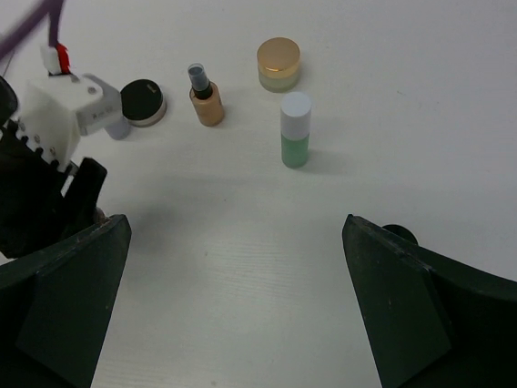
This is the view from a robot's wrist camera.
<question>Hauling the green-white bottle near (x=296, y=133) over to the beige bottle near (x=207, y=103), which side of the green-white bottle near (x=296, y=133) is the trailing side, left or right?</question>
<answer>right</answer>
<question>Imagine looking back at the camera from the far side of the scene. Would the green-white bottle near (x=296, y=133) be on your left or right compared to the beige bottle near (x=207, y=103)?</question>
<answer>left</answer>
